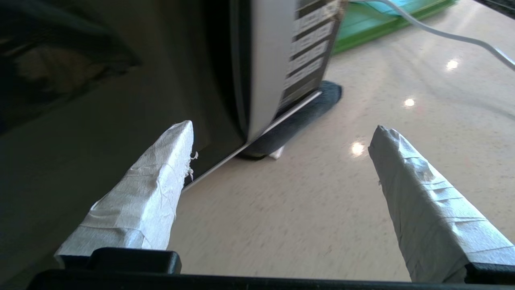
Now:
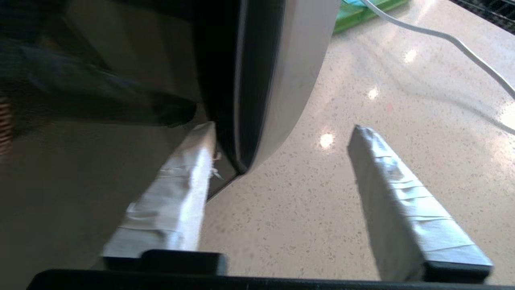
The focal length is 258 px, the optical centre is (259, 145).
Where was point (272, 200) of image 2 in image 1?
[305, 186]
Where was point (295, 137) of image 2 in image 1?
[328, 134]
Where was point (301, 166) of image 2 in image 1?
[332, 159]
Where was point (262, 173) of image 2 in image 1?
[297, 162]
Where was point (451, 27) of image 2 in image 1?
[488, 34]
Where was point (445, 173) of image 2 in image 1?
[473, 173]
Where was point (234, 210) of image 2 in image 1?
[272, 192]
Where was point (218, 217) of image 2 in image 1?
[258, 197]
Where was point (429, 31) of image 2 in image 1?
[463, 38]
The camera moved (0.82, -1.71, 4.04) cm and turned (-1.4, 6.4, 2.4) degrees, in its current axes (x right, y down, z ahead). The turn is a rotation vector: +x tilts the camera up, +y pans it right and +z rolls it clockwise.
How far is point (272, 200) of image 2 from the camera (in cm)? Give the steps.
In image 1: (305, 186)
Lens distortion: small
Without the rotation = (305, 186) rotated by (1.4, -6.4, -2.4) degrees = (277, 178)
Parallax in y = 178 - 200 = -22 px
Pixels from centre = 178 - 145 = 33 px
Depth = (focal length · move down - pixels from centre · move ahead) / parallax = (258 · (-1.71) - 33 · 4.04) / (-22) = (-441.18 - 133.32) / (-22) = -574.5 / (-22) = 26.1 cm
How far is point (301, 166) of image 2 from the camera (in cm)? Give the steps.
In image 1: (332, 159)
Lens distortion: small
Without the rotation = (332, 159) rotated by (1.4, -6.4, -2.4) degrees = (302, 150)
Parallax in y = 150 - 166 = -16 px
Pixels from centre = 150 - 145 = 5 px
Depth = (focal length · move down - pixels from centre · move ahead) / parallax = (258 · (-1.71) - 5 · 4.04) / (-16) = (-441.18 - 20.2) / (-16) = -461.38 / (-16) = 28.8 cm
